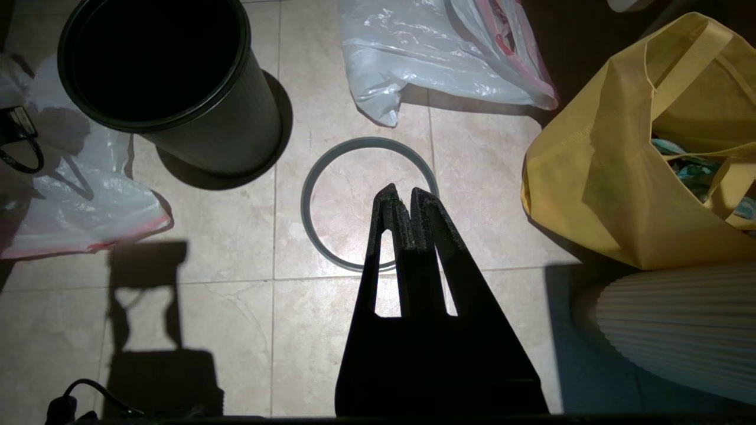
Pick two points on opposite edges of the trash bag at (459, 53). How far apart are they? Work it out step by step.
True size ≈ 34.7 cm
Opposite edges: (345, 65), (536, 45)
Apparent size = √((536 − 345)² + (65 − 45)²) = 192 px
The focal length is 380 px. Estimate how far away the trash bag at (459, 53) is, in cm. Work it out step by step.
Depth = focal length × true size ÷ apparent size = 380 × 34.7 ÷ 192 = 68.7 cm
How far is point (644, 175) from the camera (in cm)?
43.6
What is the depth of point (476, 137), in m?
0.736
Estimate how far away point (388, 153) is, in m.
0.736
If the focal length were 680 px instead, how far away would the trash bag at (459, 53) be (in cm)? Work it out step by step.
Depth = focal length × true size ÷ apparent size = 680 × 34.7 ÷ 192 = 122.9 cm
